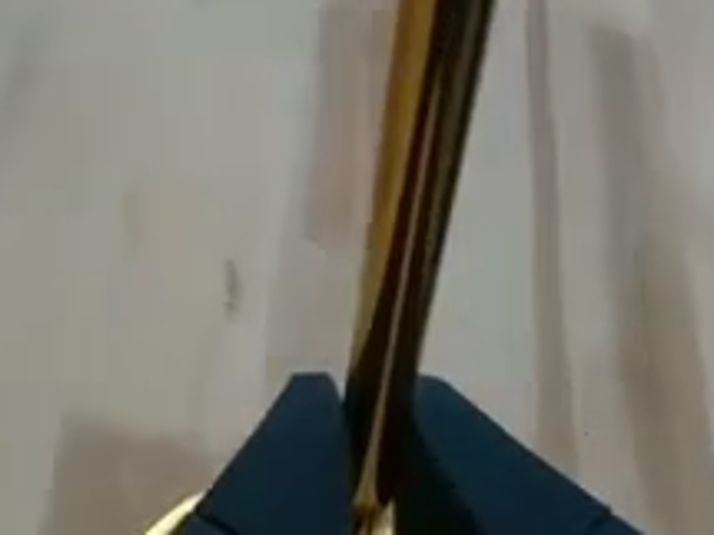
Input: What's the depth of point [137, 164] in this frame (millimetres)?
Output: Somewhere near 335 millimetres.
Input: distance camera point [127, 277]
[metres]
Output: 0.309 metres from the camera.
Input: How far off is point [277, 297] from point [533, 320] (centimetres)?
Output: My estimate is 8.4 centimetres.
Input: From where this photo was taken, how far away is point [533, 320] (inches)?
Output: About 13.7 inches.
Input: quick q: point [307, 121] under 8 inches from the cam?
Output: no
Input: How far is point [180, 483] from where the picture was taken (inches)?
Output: Estimated at 10.9 inches.
